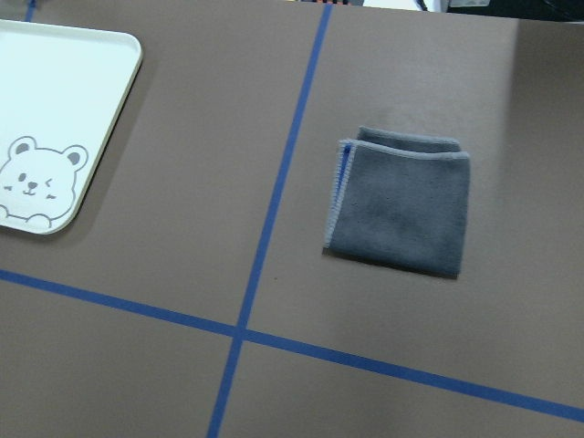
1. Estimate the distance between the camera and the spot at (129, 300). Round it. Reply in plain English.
In this image, the depth of the spot at (129, 300) is roughly 41cm.
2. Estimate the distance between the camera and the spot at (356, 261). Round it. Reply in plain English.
In this image, the depth of the spot at (356, 261) is roughly 40cm.
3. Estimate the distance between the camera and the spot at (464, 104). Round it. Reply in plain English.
In this image, the depth of the spot at (464, 104) is roughly 44cm.
